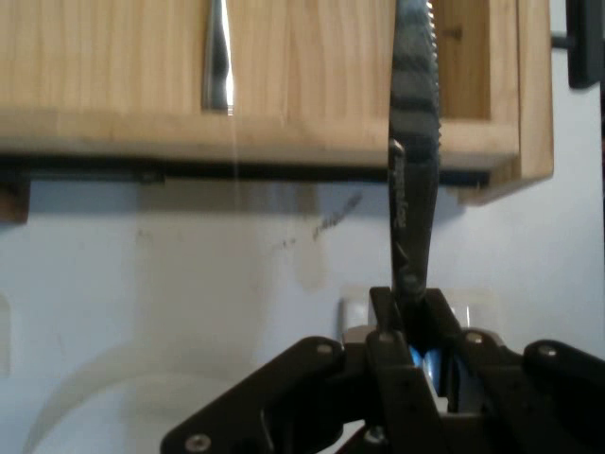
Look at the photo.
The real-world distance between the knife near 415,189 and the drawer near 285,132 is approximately 5 in.
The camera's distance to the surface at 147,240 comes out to 15 in.
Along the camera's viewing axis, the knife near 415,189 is 6 in out.
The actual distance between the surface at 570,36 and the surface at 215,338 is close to 11 in.
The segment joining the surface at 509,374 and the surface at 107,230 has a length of 12 in.
